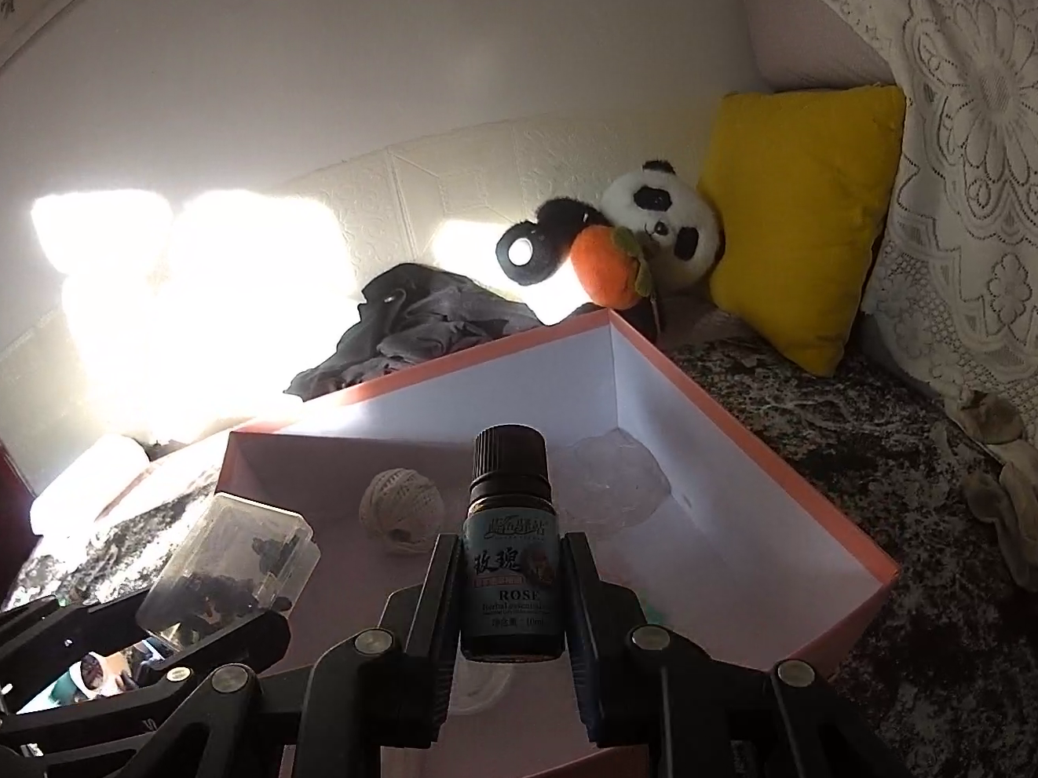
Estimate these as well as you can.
Let's figure out how wide the small dark oil bottle is. I need it in mm.
=> 23
What depth would a depth sensor at the camera report for the pink box in mm?
=> 269
what is distance between the yellow pillow seen at column 798, row 169 and the small dark oil bottle seen at column 511, row 599
I need it in mm.
=> 571
What depth does the camera see the small dark oil bottle at in mm?
=> 105
